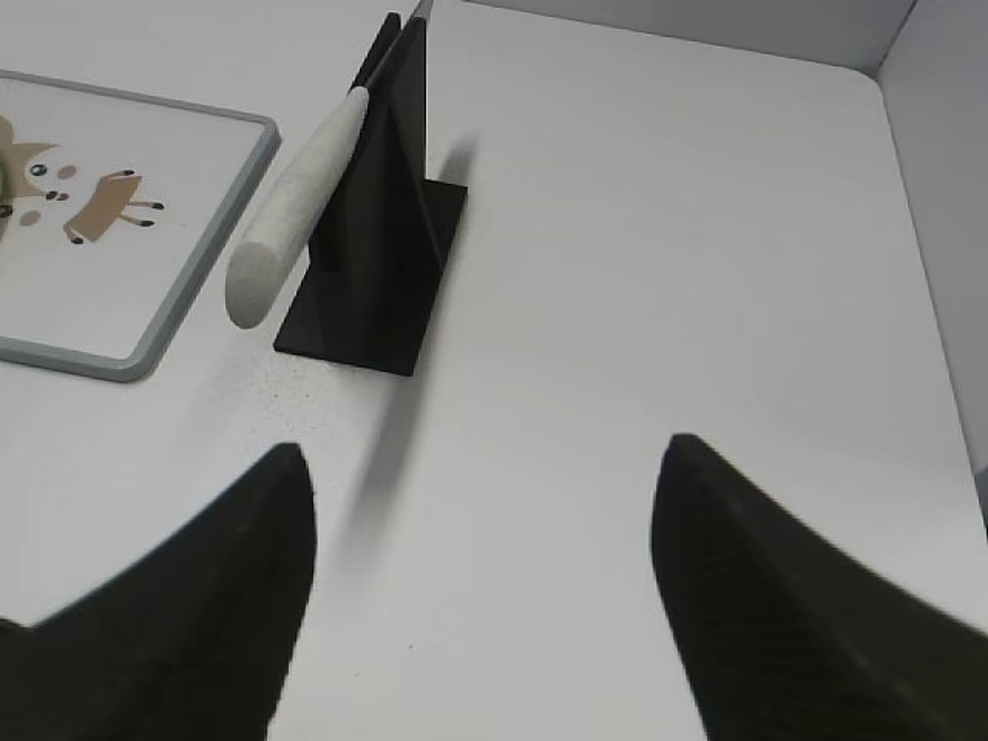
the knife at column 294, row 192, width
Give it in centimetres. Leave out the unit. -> 1.9
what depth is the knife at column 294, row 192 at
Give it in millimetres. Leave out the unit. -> 281
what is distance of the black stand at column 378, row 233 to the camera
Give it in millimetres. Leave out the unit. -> 395
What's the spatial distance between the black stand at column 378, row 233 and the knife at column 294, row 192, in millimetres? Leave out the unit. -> 116
